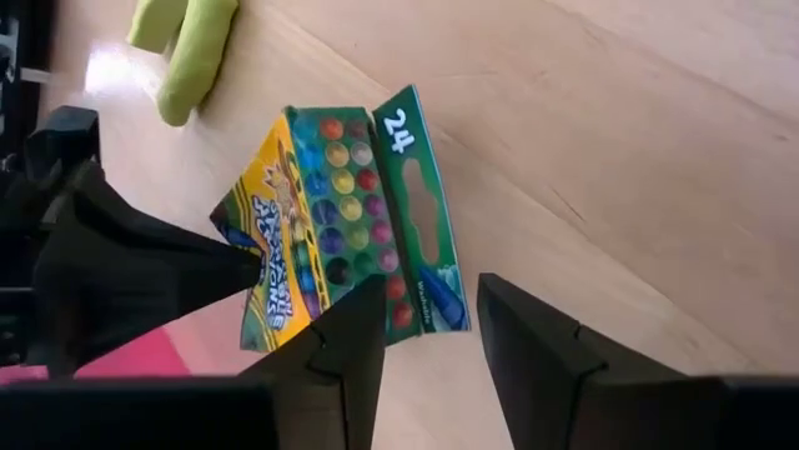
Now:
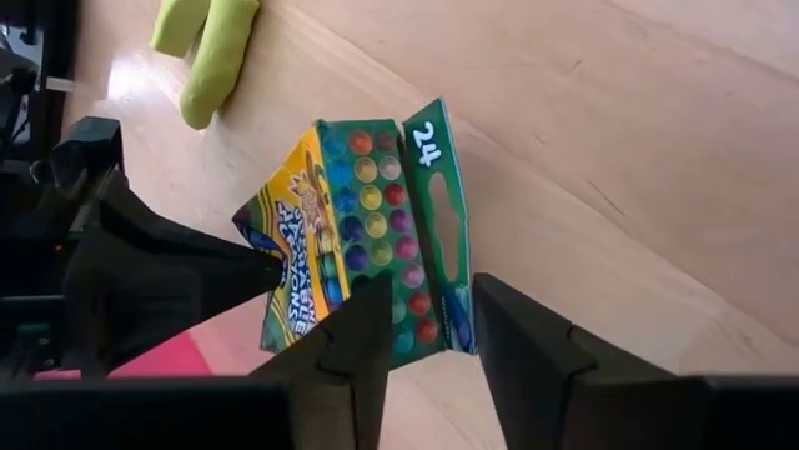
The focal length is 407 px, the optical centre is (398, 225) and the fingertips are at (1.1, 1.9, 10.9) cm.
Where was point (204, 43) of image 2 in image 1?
[181, 40]
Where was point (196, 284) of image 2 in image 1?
[173, 279]
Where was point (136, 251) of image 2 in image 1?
[111, 245]
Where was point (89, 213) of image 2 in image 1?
[63, 204]
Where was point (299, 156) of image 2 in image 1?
[271, 146]
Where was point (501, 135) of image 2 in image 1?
[467, 138]
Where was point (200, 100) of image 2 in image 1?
[177, 97]
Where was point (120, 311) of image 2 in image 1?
[94, 306]
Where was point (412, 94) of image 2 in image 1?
[383, 94]
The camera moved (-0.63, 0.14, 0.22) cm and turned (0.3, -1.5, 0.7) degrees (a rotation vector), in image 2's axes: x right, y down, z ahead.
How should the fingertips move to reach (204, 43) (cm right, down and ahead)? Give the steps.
Match in image 1: (181, 40)
Lens distortion: small
Without the rotation = (181, 40) rotated by (-0.3, 1.5, -0.7) degrees = (193, 48)
Shift in x = 193 - 204 = -11 px
Pixels from centre = 193 - 398 = -205 px
Depth = (focal length * move right - pixels from centre * move ahead) / shift = (407 * (-0.63) - (-205) * 0.22) / (-11) = (-256.41 - (-45.1)) / (-11) = -211.31 / (-11) = 19.2 cm
Right of the camera ~ -9.3 cm
Down from the camera ~ -8.7 cm
From the fingertips = (right, down, depth) - fingertips = (-9.3, -8.7, 19.2) - (1.1, 1.9, 10.9) = (-10.4, -10.6, 8.3) cm
Would the fingertips close on that exact spot? no
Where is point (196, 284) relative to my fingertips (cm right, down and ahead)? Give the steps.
Match in image 1: (173, 279)
Lens distortion: small
Without the rotation = (173, 279) rotated by (-0.3, 1.5, -0.7) degrees = (187, 283)
Shift in x = 187 - 196 = -9 px, too small to triangulate
Estimated depth ~ 15.3 cm
Right of the camera = (x - centre x) * depth / focal length = (196 - 398) * 15.3 / 407 = -7.6 cm
Down from the camera = (y - centre y) * depth / focal length = (284 - 225) * 15.3 / 407 = 2.2 cm
From the fingertips = (right, down, depth) - fingertips = (-7.6, 2.2, 15.3) - (1.1, 1.9, 10.9) = (-8.7, 0.3, 4.4) cm
Would the fingertips close on that exact spot? no
